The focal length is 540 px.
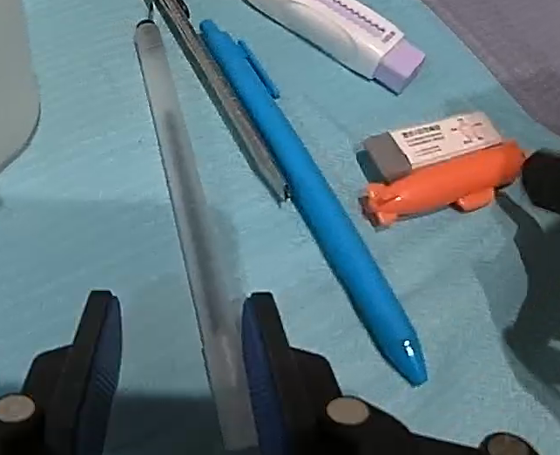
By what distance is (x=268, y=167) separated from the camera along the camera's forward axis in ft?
0.522

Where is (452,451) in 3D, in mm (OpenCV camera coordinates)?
(29, 37, 80)

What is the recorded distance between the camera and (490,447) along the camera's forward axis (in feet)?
0.246

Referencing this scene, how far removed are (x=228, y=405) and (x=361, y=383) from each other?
1.41 inches

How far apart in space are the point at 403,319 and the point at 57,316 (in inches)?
3.59

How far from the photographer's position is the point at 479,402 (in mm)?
142

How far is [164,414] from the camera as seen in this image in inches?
4.83

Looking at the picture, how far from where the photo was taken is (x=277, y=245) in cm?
15.3

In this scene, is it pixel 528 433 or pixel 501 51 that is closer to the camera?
pixel 528 433

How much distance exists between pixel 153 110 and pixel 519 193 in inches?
5.31

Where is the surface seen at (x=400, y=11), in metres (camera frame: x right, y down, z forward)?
(0.058, -0.096, 0.226)

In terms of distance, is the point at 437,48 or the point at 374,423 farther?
the point at 437,48

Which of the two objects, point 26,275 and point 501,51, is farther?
point 501,51

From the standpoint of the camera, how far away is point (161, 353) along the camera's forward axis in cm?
13.0

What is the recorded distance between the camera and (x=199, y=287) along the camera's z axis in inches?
5.57

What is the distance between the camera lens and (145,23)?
18.7 centimetres

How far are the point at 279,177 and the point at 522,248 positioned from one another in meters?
0.089

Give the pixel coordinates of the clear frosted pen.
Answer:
[185,215]
